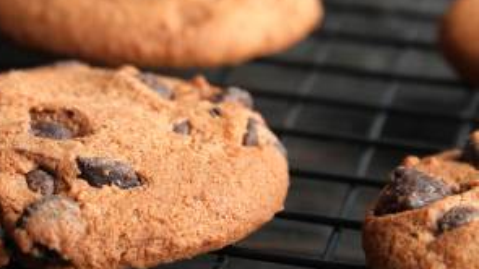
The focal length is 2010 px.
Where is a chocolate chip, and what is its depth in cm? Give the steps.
Position in the image: (409, 192)
Opposite edges: (377, 201), (448, 185)
Size in pixels = sqrt((448 - 377)^2 + (201 - 185)^2) = 73 px
Real size: about 1.1 cm
Depth = focal length * real size / size in pixels = 2010 * 1.1 / 73 = 30.3 cm
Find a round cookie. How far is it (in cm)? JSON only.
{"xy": [77, 169], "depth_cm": 30.4}
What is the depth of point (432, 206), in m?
0.30
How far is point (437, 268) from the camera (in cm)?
28.7
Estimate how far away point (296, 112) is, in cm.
36.8
